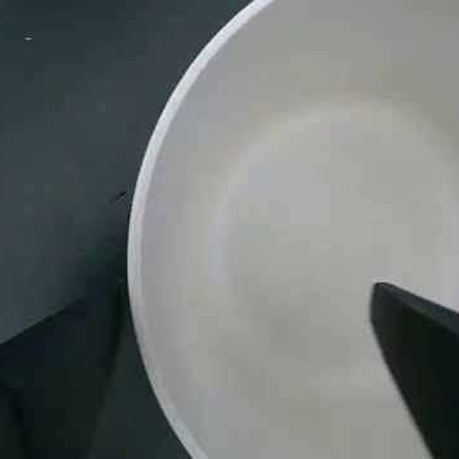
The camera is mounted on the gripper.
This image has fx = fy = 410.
Prompt: Is the white top bowl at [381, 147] sitting left or right of the fingertips?
Response: right

Prompt: Along the approach axis, how far is the white top bowl ahead of the jaws (centimetres)?
Response: 8.6

